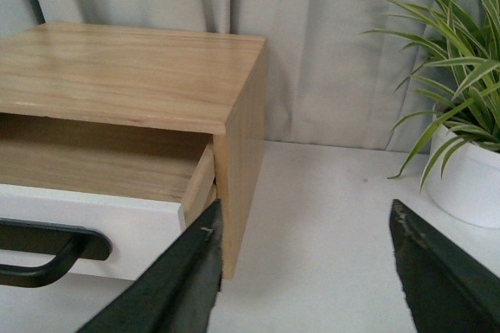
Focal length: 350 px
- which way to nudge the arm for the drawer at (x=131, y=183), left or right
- Left, as far as I can tell.
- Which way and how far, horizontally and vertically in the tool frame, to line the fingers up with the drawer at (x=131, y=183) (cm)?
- It's 14.7 centimetres left and 14.6 centimetres down in the gripper's frame.
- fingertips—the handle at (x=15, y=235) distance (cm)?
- roughly 23.7 centimetres
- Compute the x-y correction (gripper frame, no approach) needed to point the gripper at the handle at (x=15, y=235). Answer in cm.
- To line the gripper up with the handle at (x=15, y=235) in its own frame, it should move 18.7 centimetres left and 11.3 centimetres down.
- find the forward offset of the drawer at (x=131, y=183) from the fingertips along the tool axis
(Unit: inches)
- About 7.5 inches.
